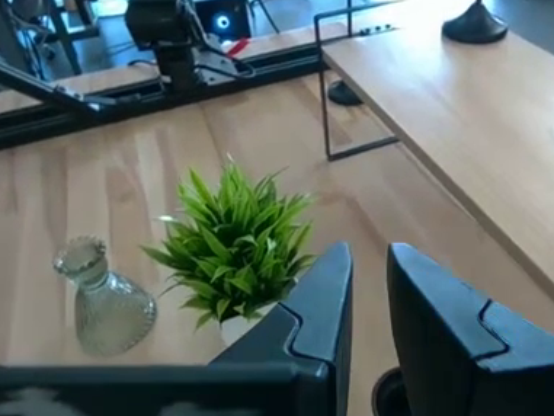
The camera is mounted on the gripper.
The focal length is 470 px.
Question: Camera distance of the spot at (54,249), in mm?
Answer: approx. 533 mm

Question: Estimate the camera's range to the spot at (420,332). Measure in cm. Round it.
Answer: approx. 8 cm

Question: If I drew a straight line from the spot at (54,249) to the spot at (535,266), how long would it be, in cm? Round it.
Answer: approx. 47 cm

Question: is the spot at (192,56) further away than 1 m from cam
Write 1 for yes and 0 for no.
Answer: 0

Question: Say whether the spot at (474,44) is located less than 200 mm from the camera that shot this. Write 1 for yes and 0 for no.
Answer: 0

